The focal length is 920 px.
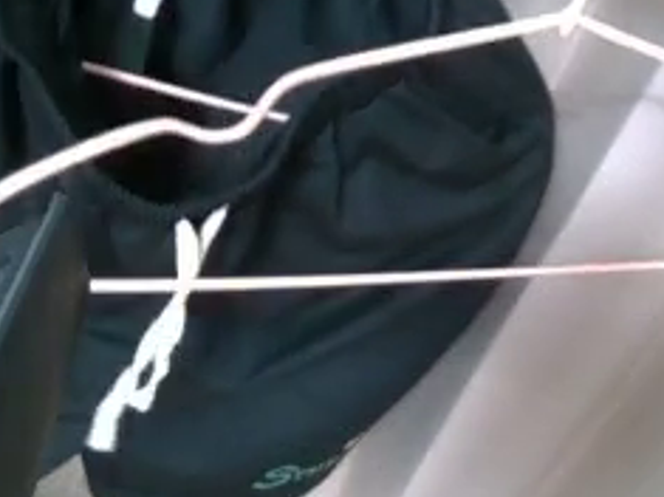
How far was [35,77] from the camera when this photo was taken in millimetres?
420

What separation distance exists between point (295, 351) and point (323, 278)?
0.07m

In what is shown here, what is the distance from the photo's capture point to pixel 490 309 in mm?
661

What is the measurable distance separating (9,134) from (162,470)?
270 mm

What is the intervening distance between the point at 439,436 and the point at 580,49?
31.7 centimetres

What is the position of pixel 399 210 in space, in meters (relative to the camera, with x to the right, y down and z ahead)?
(0.039, -0.021, 0.522)

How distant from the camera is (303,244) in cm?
52.7

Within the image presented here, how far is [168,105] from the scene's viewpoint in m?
0.49

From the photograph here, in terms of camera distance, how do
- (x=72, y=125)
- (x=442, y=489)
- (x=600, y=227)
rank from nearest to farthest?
(x=72, y=125), (x=600, y=227), (x=442, y=489)

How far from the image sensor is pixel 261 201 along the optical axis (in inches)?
19.36

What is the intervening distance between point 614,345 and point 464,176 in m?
0.21

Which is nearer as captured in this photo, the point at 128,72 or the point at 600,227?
the point at 128,72

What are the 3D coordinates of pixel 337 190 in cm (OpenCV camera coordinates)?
(0.4, -3.2, 51.1)

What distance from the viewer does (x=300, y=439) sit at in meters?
0.62

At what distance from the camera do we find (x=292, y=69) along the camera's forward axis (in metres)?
0.49

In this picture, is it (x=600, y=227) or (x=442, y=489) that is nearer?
(x=600, y=227)

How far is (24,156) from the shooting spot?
46.8 cm

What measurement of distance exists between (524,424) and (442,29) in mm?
364

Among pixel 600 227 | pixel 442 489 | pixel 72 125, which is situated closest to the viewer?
pixel 72 125

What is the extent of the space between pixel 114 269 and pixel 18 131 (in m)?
0.09

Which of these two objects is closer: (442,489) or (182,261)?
(182,261)

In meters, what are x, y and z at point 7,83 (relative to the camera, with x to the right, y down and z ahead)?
(-0.155, -0.079, 0.444)

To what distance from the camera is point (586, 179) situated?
0.58m
